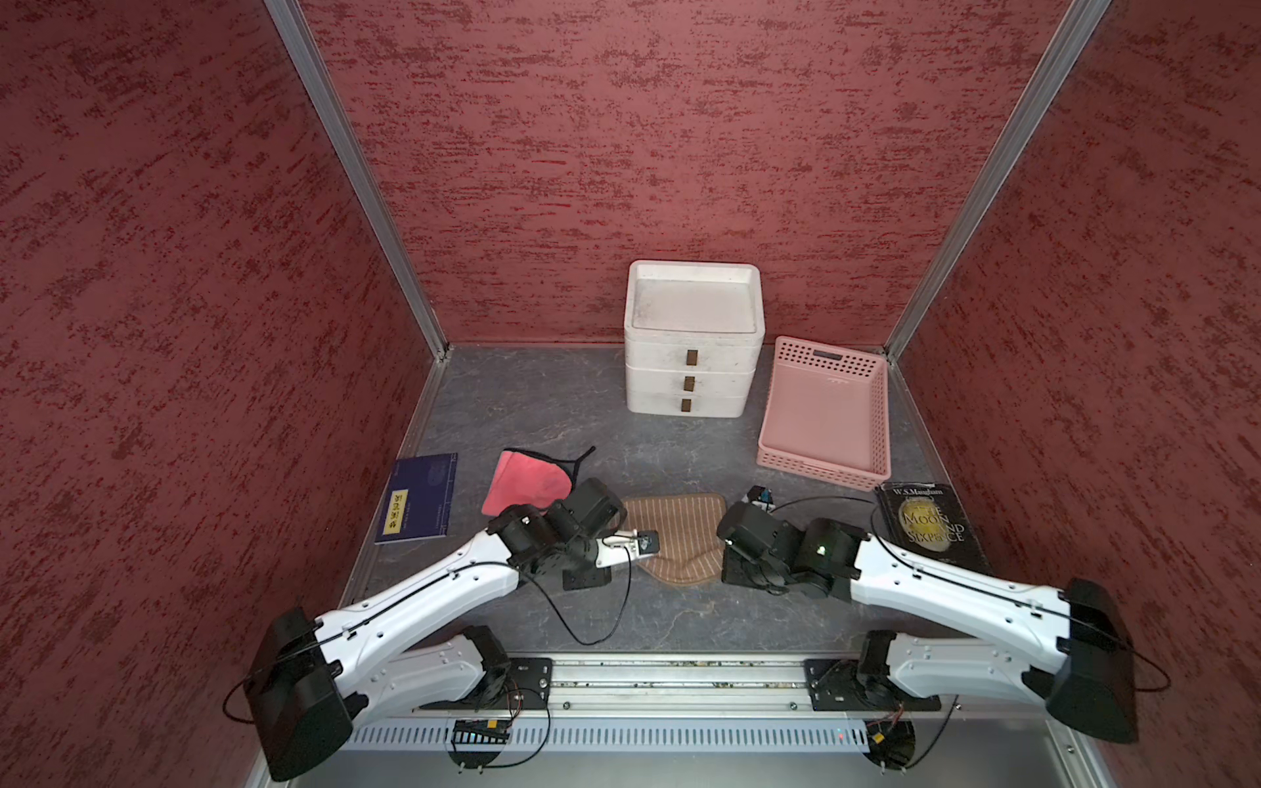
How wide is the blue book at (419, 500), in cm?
13.4
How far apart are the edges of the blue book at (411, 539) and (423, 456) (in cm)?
17.7
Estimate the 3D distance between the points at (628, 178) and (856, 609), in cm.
89.4
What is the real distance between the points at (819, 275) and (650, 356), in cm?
46.4
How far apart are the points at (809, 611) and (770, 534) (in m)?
0.349
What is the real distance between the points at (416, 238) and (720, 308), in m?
0.673
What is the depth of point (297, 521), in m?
0.766
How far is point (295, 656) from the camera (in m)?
0.450
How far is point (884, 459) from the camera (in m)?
0.946
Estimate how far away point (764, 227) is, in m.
1.002
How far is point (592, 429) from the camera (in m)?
1.077
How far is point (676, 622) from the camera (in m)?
0.819
